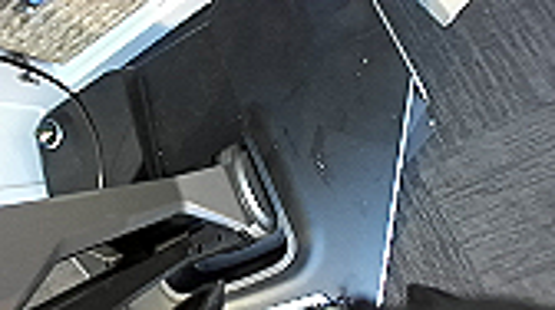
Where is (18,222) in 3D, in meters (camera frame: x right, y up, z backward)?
(-0.123, -0.032, -0.140)

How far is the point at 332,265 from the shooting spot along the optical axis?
15.04 inches

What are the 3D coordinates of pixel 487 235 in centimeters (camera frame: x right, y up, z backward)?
(46.8, -16.9, -61.6)

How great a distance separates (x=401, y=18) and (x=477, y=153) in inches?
13.51

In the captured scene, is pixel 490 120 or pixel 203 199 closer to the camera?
pixel 203 199

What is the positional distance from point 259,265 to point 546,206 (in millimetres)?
608

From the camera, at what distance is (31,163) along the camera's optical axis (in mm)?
607

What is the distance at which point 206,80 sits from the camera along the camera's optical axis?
1.671 ft

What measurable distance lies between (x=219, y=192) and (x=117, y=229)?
12.9 cm

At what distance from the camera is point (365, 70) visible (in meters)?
0.40

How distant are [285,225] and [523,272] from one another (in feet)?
1.88

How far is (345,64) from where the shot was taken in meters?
0.40

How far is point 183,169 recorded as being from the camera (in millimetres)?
491

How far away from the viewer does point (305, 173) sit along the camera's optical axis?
405 mm

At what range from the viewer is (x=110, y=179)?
0.51 metres

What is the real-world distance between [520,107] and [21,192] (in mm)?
1029

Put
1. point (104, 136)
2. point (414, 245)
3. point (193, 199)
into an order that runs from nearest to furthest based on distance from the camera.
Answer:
point (193, 199), point (104, 136), point (414, 245)

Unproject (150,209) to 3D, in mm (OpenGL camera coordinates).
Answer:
(-93, -41, -224)

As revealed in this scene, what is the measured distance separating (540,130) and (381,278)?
512mm

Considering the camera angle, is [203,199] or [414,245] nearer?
[203,199]

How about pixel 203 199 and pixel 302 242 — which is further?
pixel 302 242

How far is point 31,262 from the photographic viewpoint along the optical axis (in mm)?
135

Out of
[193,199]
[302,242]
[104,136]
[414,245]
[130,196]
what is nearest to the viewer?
[130,196]
